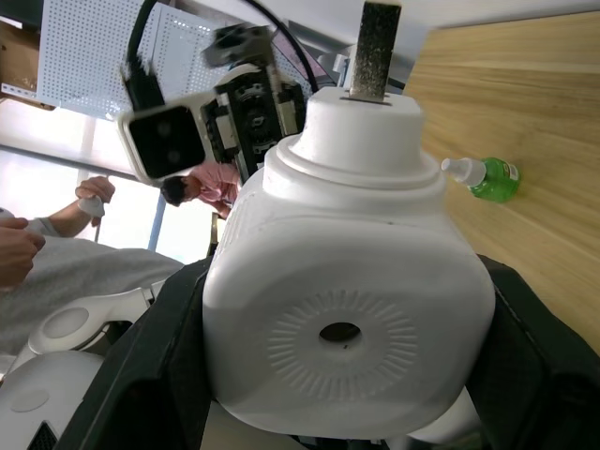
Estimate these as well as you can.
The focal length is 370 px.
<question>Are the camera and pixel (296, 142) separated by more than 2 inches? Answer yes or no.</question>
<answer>yes</answer>
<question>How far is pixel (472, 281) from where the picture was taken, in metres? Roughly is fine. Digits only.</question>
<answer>0.07</answer>
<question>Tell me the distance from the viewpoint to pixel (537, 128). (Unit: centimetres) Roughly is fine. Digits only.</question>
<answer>37</answer>
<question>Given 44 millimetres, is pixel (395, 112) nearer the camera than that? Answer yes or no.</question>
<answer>no</answer>
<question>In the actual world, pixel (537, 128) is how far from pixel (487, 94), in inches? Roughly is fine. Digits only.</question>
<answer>4</answer>
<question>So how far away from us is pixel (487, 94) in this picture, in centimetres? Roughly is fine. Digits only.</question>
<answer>45</answer>
